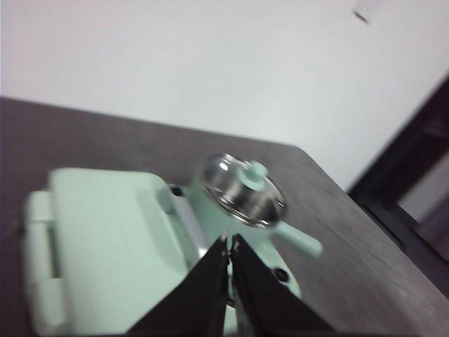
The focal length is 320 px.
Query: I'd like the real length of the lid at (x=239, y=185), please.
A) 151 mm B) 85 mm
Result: A
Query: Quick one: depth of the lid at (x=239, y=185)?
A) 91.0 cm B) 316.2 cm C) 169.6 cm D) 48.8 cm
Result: D
